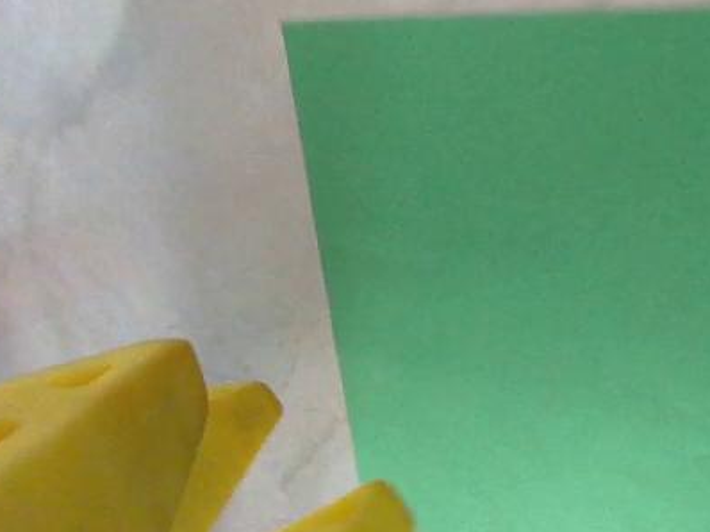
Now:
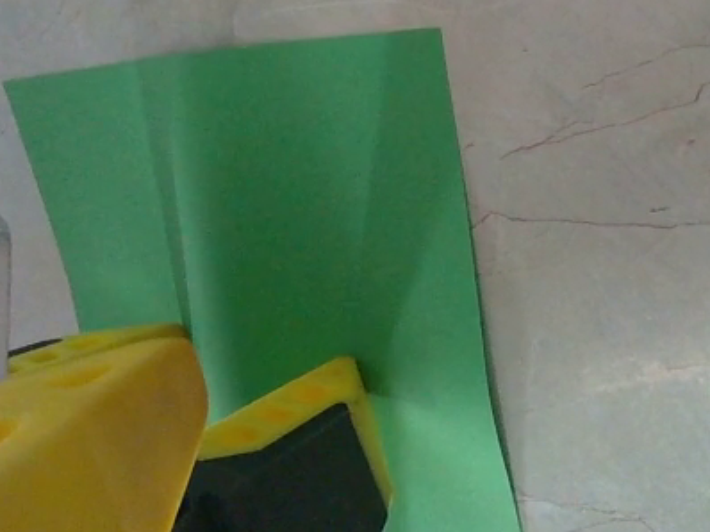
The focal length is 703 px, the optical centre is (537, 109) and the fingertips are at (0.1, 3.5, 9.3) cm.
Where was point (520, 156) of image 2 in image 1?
out of view
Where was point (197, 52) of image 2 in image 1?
[558, 7]
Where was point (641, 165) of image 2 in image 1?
out of view
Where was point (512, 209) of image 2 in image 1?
out of view
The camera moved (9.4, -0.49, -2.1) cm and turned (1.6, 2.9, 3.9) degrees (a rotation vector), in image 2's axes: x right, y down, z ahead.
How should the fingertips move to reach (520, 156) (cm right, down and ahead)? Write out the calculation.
Match in image 1: out of view, so can't triangulate
Depth by eye ≈ 16.5 cm
Right of the camera = (x - centre x) × depth / focal length = (520 - 537) × 16.5 / 703 = -0.4 cm
Down from the camera = (y - centre y) × depth / focal length = (156 - 109) × 16.5 / 703 = 1.1 cm
From the fingertips = (right, down, depth) - fingertips = (-0.4, 1.1, 16.5) - (0.1, 3.5, 9.3) = (-0.5, -2.4, 7.2) cm
Would closing now pinch that exact spot? no
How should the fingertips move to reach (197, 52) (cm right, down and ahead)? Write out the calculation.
Match in image 1: (558, 7)
Lens distortion: small
With the camera's turn undone = (558, 7) rotated by (-1.6, -2.9, -3.9) degrees = (516, 27)
Disparity in x = 516 - 197 = 319 px
Pixels from centre = 516 - 537 = -21 px
Depth = (focal length × move right - pixels from centre × move ahead) / disparity = (703 × 9.4 - (-21) × (-2.1)) / 319 = (6608.2 - 44.1) / 319 = 6564.1 / 319 = 20.6 cm
Right of the camera = (x - centre x) × depth / focal length = (197 - 537) × 20.6 / 703 = -10.0 cm
Down from the camera = (y - centre y) × depth / focal length = (52 - 109) × 20.6 / 703 = -1.7 cm
From the fingertips = (right, down, depth) - fingertips = (-10.0, -1.7, 20.6) - (0.1, 3.5, 9.3) = (-10.1, -5.2, 11.3) cm
Would closing now pinch that exact spot? no
